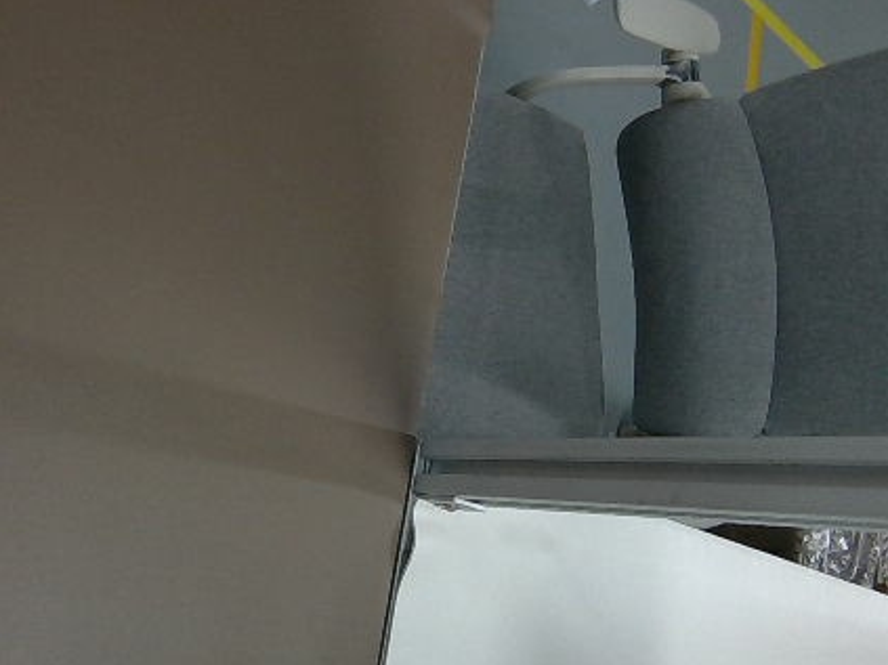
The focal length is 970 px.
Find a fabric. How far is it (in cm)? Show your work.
Pixel: (698, 219)
Edges: (635, 273), (773, 265)
Size in the image = √((773 - 635)² + (273 - 265)²) = 138 px
Physical size ≈ 16.3 cm
Depth = focal length × physical size / size in the image = 970 × 16.3 / 138 = 114.6 cm
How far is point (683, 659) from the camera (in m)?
0.708
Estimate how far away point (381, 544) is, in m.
0.508
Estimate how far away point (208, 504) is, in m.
0.443
